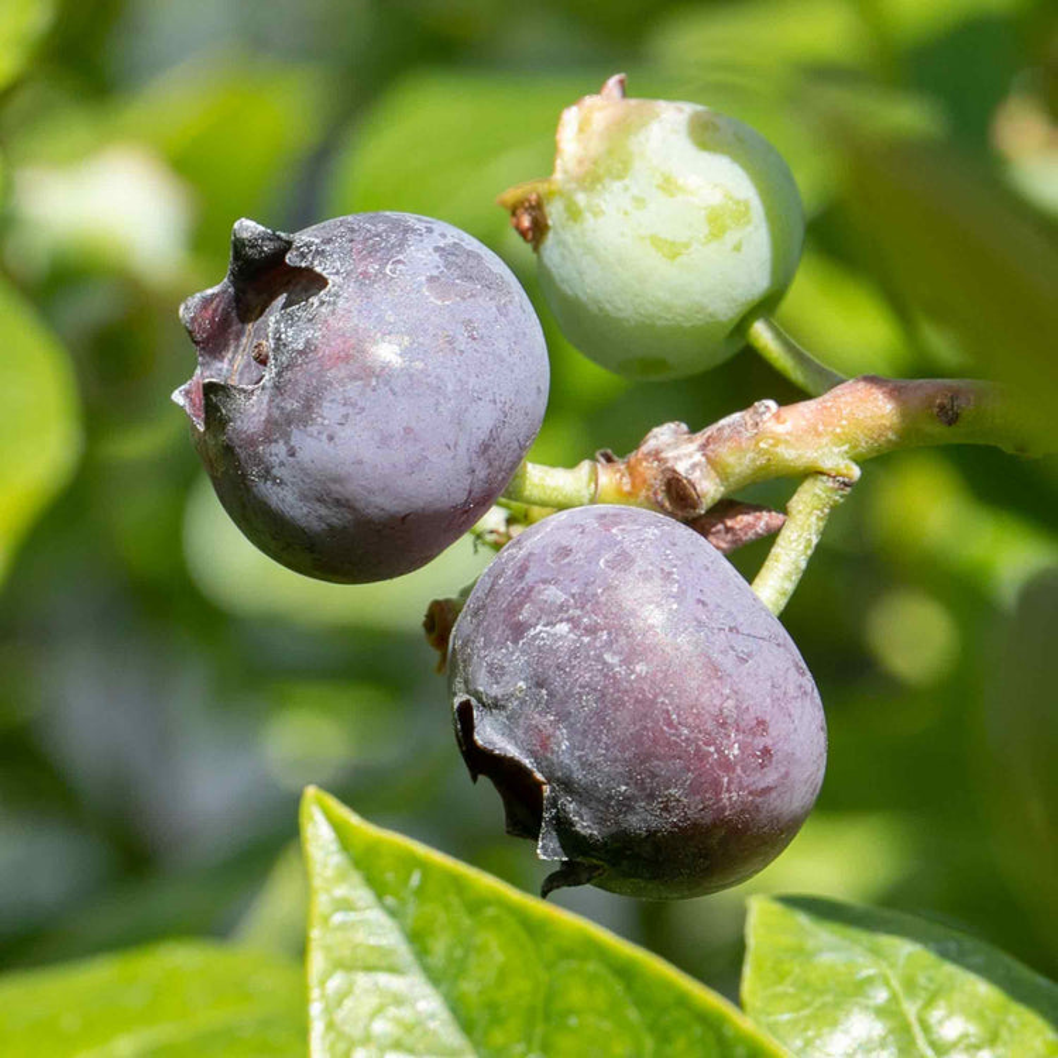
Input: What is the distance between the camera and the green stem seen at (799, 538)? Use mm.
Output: 89 mm.
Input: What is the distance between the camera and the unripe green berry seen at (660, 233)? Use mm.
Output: 93 mm.
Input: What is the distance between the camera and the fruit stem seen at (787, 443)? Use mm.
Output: 89 mm.
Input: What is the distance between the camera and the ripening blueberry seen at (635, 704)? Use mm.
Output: 81 mm.
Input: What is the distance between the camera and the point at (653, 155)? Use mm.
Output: 94 mm.
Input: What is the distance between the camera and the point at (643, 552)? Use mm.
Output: 83 mm.
